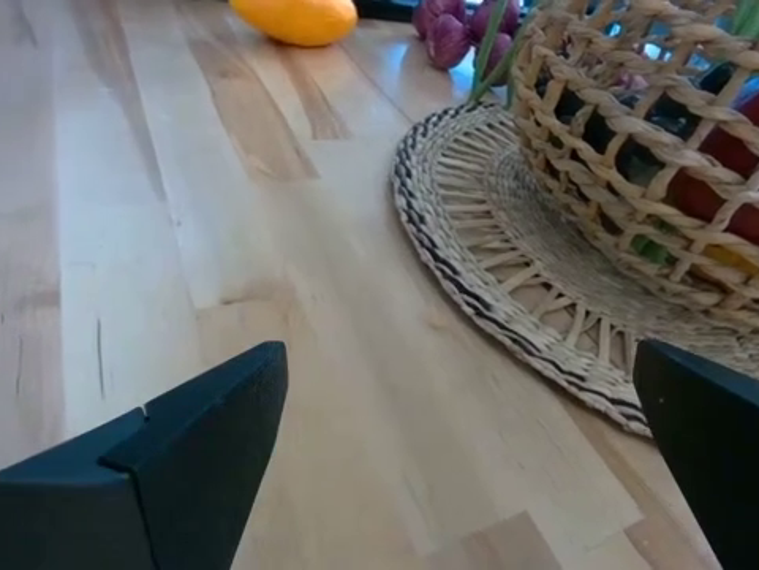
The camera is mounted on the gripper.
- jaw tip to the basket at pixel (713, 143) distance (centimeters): 16.0
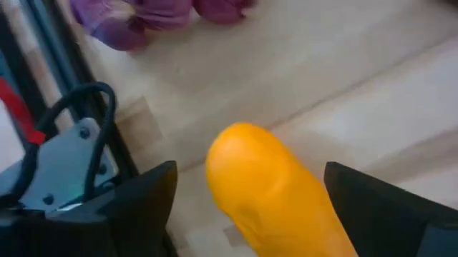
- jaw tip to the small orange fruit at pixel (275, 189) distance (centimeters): 3.2
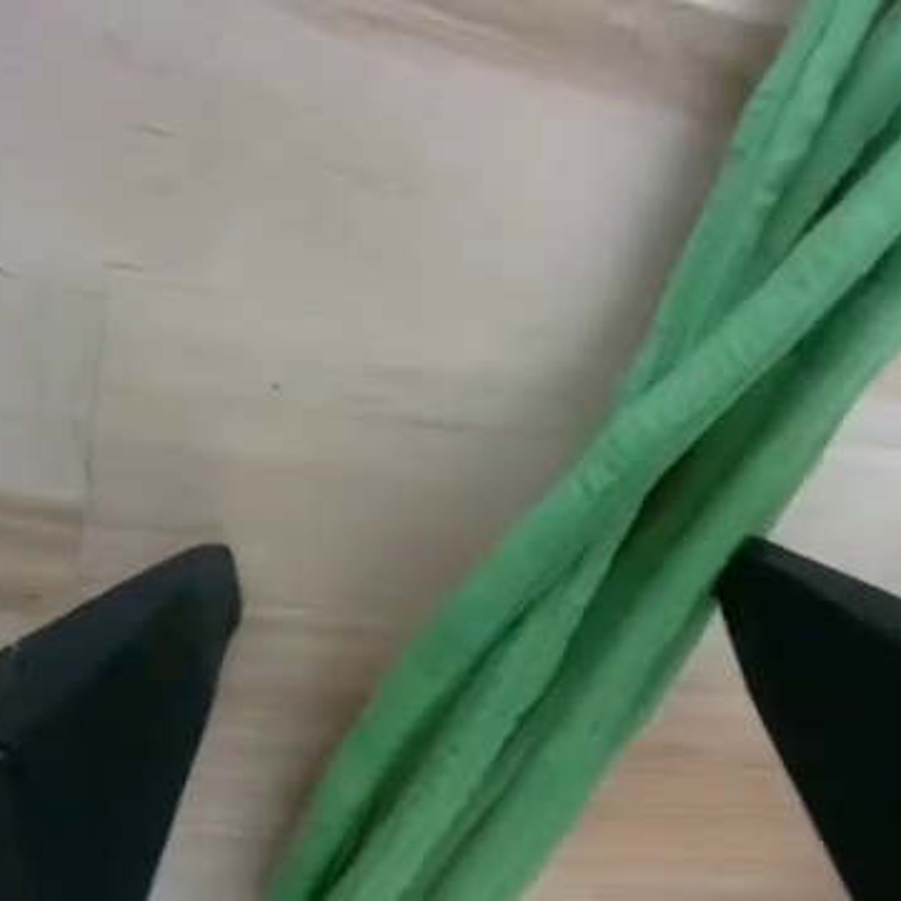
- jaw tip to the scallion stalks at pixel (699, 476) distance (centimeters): 3.2
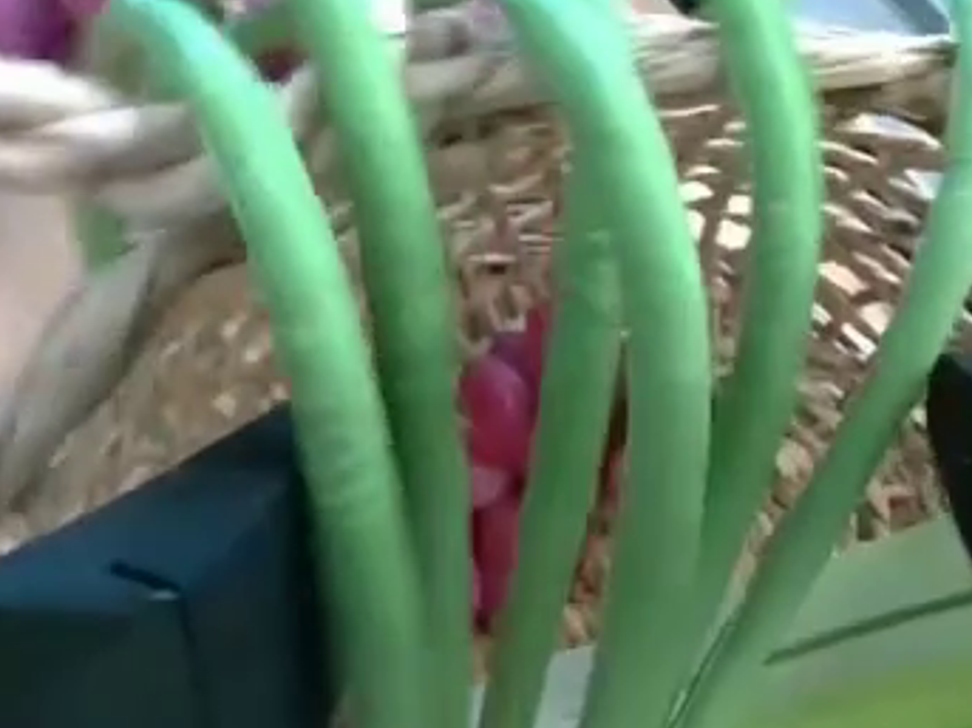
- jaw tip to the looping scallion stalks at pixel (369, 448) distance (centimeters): 4.6
